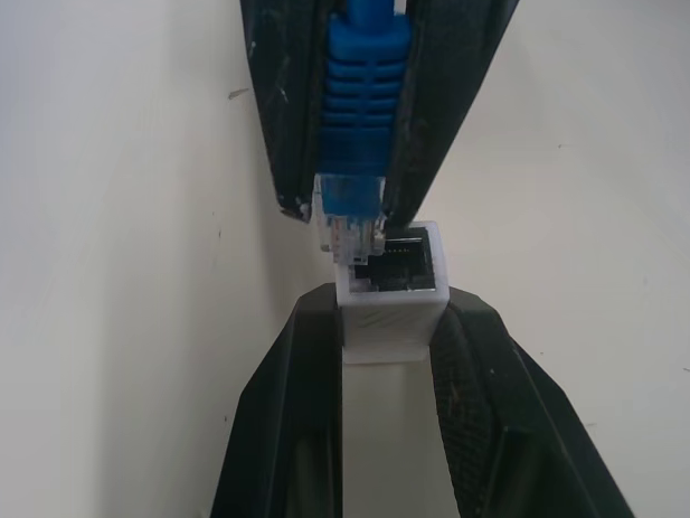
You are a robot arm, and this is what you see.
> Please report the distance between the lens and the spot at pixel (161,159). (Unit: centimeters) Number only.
12.8
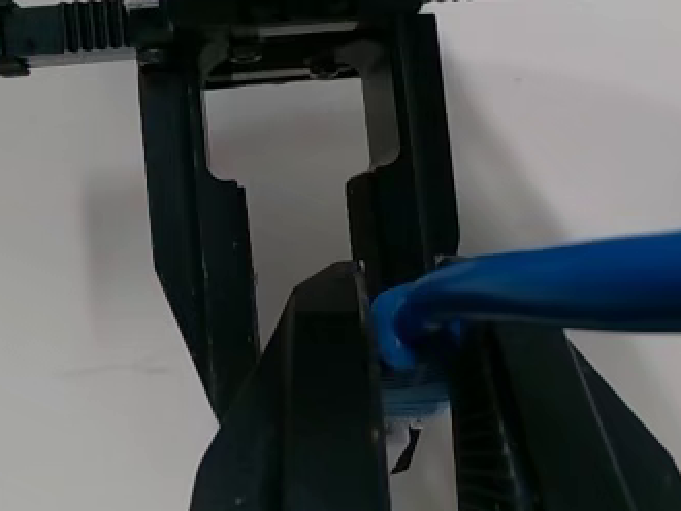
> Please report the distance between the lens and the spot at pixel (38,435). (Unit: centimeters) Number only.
17.3
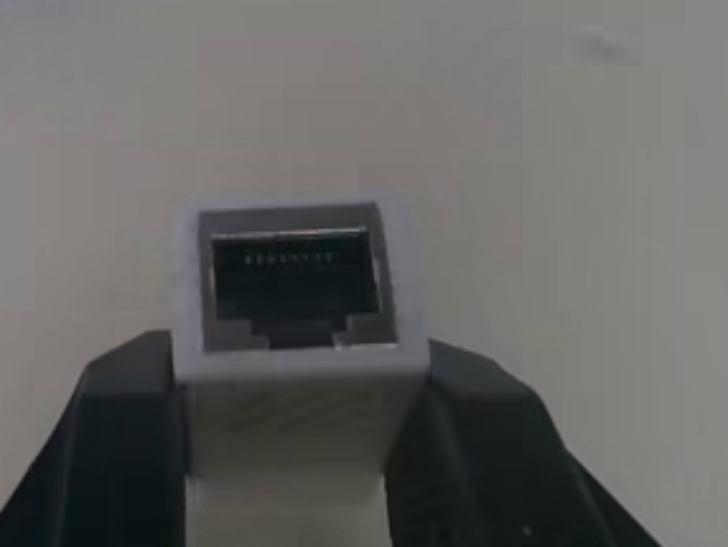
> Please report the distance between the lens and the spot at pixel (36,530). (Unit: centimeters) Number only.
6.5
